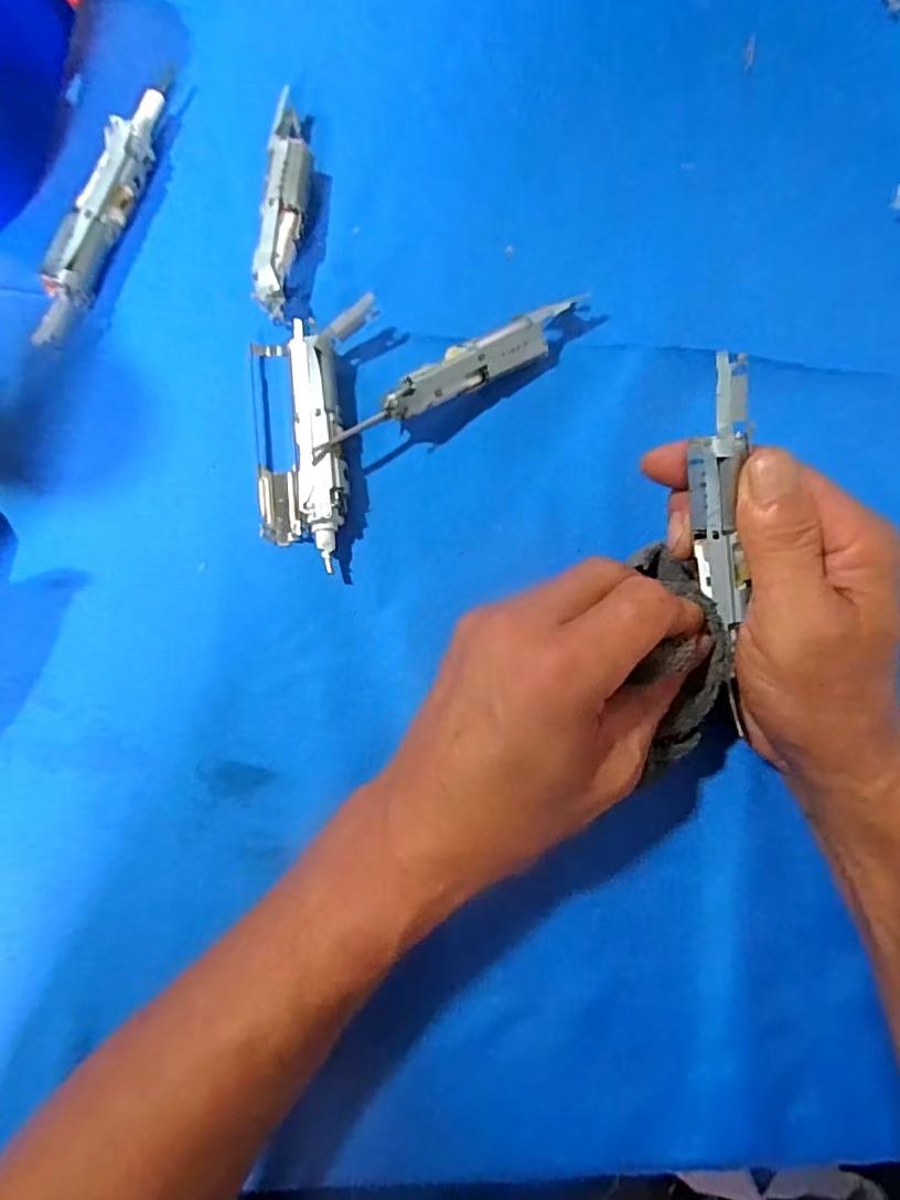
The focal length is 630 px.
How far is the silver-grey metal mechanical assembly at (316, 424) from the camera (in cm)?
27.9
